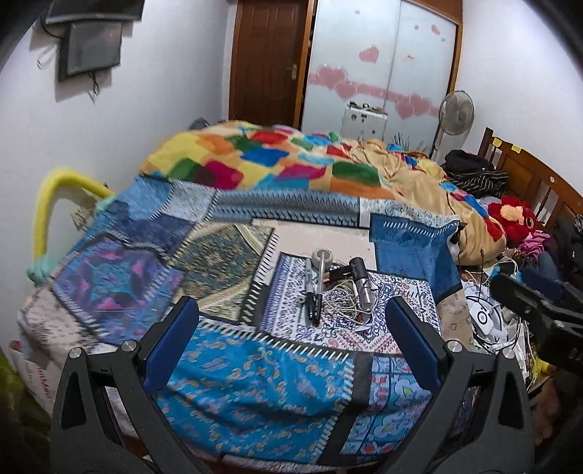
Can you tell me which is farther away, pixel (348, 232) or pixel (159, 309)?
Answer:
Pixel (348, 232)
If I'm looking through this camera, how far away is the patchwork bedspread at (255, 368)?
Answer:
9.9 inches
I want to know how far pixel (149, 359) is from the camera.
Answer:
2.5 inches
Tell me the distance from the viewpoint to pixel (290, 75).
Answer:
84.4 inches
